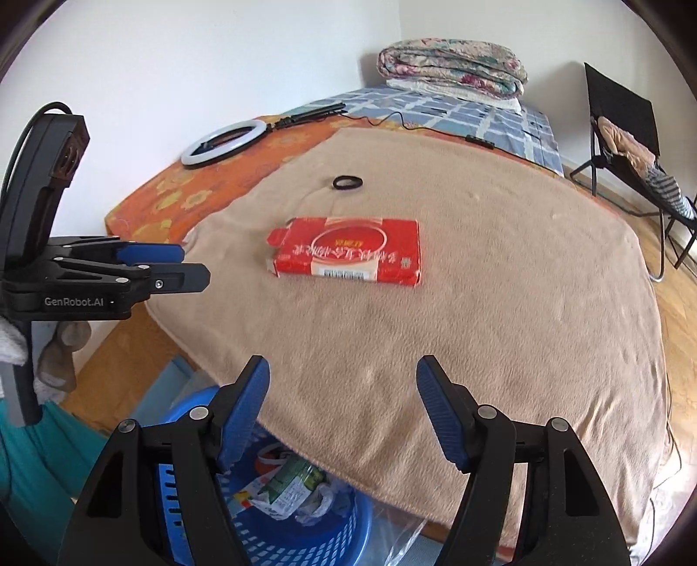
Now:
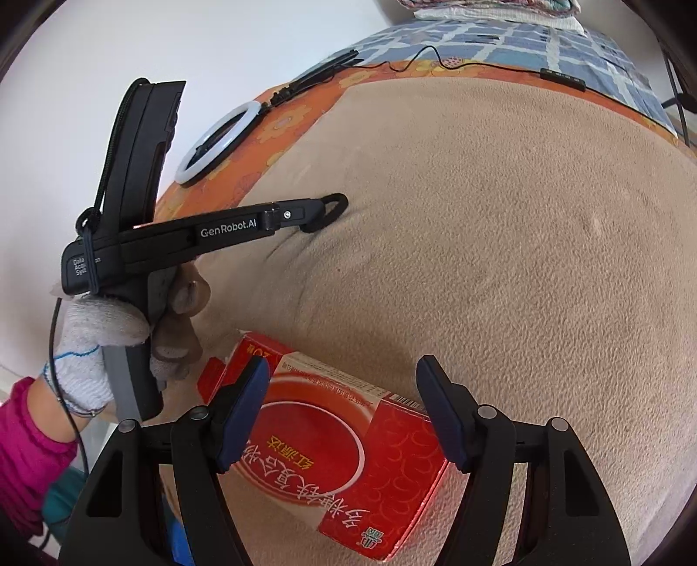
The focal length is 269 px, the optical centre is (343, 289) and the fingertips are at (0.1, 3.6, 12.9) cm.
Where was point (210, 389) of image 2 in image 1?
[280, 240]
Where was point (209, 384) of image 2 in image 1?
[279, 242]
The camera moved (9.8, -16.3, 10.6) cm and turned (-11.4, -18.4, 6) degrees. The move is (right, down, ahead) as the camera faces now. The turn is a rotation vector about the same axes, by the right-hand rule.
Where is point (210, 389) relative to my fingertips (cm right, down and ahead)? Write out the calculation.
Match in image 1: (280, 240)
Lens distortion: too large to triangulate
Depth by eye: about 14.5 cm
Right of the camera: about -8.3 cm
Down from the camera: about 6.2 cm
From the fingertips = (right, down, depth) - fingertips = (-8.3, 6.2, 14.5) - (0.1, 3.6, 12.9) = (-8.4, 2.6, 1.6) cm
Between the fingers? no
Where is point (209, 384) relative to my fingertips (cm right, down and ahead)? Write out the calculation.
Match in image 1: (279, 242)
Lens distortion: too large to triangulate
Depth by eye: about 14.8 cm
Right of the camera: about -8.5 cm
Down from the camera: about 6.1 cm
From the fingertips = (right, down, depth) - fingertips = (-8.5, 6.1, 14.8) - (0.1, 3.6, 12.9) = (-8.6, 2.5, 1.9) cm
Between the fingers? no
